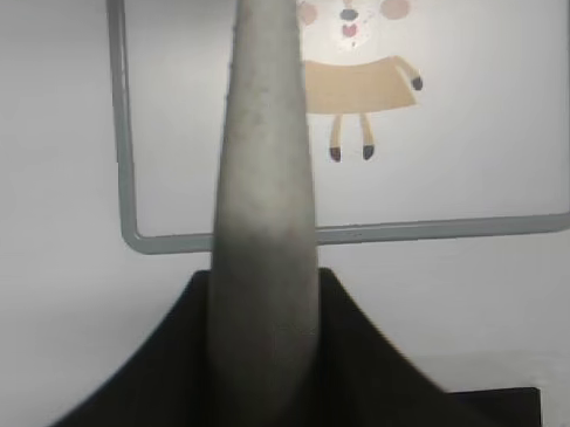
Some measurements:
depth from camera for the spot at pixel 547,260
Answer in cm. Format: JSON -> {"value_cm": 28.9}
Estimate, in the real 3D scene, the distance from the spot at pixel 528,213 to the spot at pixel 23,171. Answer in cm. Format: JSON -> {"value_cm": 24.7}
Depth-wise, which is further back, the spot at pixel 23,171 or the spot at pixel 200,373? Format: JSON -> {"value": "spot at pixel 23,171"}
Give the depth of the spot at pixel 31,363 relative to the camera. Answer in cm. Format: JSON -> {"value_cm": 29.3}
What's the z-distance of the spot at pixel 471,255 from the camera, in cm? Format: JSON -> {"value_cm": 28.9}
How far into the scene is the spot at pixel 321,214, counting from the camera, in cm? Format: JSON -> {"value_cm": 28.0}
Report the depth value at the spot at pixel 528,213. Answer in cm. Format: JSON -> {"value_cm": 28.0}
